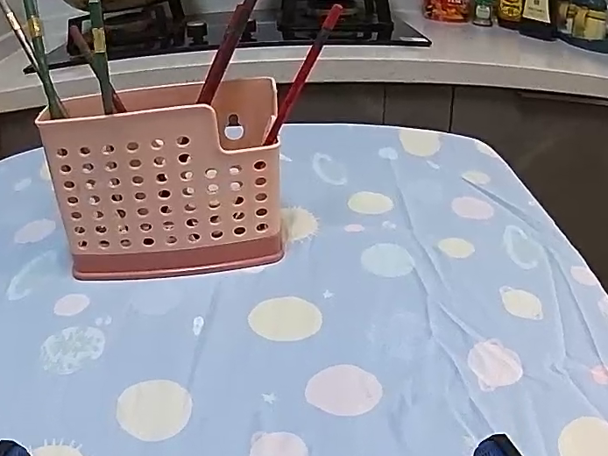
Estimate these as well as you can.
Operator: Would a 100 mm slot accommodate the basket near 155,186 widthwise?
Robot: Nope.
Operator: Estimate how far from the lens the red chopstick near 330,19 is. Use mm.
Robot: Around 374 mm.
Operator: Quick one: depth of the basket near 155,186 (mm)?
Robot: Around 407 mm.
